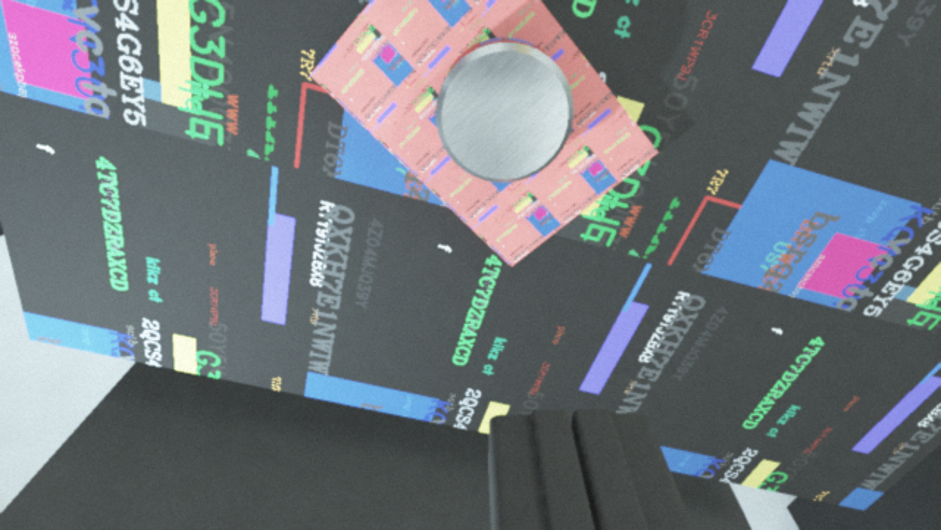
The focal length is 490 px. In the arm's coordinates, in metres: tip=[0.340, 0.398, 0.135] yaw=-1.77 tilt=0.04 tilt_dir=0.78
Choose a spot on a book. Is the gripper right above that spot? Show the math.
Book: pixel (406, 83)
Spot straight below the gripper: (508, 131)
Gap right in the picture ≈ -0.066 m
Gap up in the picture ≈ 0.022 m
Picture right, in the arm's axes = (cos(yaw), sin(yaw)) = (cos(-1.77), sin(-1.77)) = (-0.198, -0.980)
Picture up, in the arm's axes = (-sin(yaw), cos(yaw)) = (0.980, -0.198)
Move = gap right × picture right + gap up × picture up = -0.066 × (-0.198, -0.980) + 0.022 × (0.980, -0.198) = (0.035, 0.060) m
Goal = tip + move = (0.340, 0.398) + (0.035, 0.060) = (0.375, 0.458) m
Length of the move = √(0.035² + 0.060²) = 0.069 m
Lined up (within 0.02 m)? 0.069 ≥ 0.02, so no
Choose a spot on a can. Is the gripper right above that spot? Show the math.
Can: pixel (505, 111)
Spot straight below the gripper: (508, 131)
Gap right in the picture ≈ -0.002 m
Gap up in the picture ≈ 0.012 m
Picture right, in the arm's axes = (cos(yaw), sin(yaw)) = (cos(-1.77), sin(-1.77)) = (-0.198, -0.980)
Picture up, in the arm's axes = (-sin(yaw), cos(yaw)) = (0.980, -0.198)
Move = gap right × picture right + gap up × picture up = -0.002 × (-0.198, -0.980) + 0.012 × (0.980, -0.198) = (0.012, 0.000) m
Goal = tip + move = (0.340, 0.398) + (0.012, 0.000) = (0.352, 0.398) m
Length of the move = √(0.012² + 0.000²) = 0.012 m
Lined up (within 0.02 m)? 0.012 < 0.02, so yes
